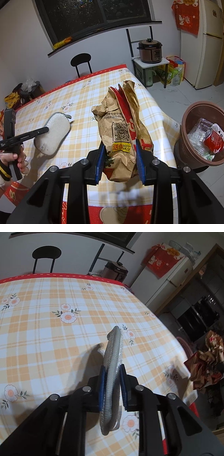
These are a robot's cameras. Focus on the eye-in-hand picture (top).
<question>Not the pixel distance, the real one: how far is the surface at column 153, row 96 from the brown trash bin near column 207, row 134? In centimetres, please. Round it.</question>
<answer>113 centimetres</answer>
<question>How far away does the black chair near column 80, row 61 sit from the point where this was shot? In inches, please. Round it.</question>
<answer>40 inches</answer>
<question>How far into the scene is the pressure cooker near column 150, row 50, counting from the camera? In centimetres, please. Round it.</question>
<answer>94 centimetres</answer>
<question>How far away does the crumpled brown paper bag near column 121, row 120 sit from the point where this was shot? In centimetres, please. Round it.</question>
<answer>11 centimetres</answer>
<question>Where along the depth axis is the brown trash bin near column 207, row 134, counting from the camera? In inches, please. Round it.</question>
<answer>10 inches</answer>
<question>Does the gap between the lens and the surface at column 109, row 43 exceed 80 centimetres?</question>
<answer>Yes</answer>
